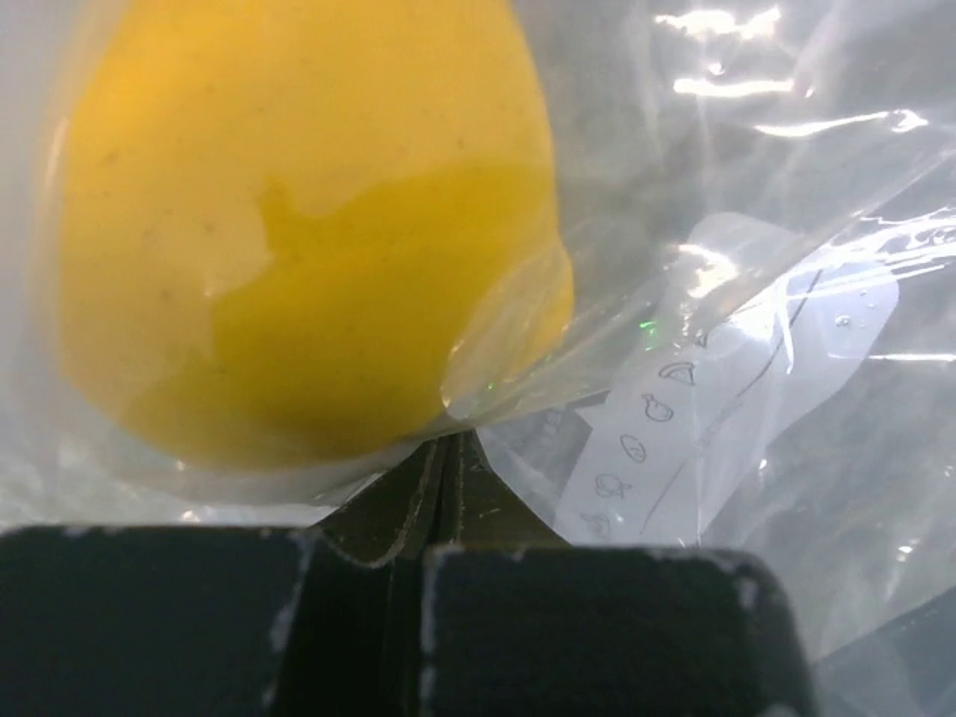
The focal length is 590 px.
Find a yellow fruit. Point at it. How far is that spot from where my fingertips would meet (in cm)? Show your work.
Where the fingertips would meet: at (452, 431), depth: about 14.9 cm
Yellow fruit: at (309, 182), depth: about 11.3 cm
Forward = object depth - fingertip depth = 11.3 - 14.9 = -3.6 cm
Right of the fingertips: about -2.6 cm
Down from the fingertips: about -5.2 cm
Total distance = sqrt(forward^2 + right^2 + down^2) = sqrt((-3.6)^2 + (-2.6)^2 + (-5.2)^2) = 6.8 cm
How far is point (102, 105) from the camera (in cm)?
10.0
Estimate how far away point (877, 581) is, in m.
0.243
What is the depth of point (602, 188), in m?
0.129
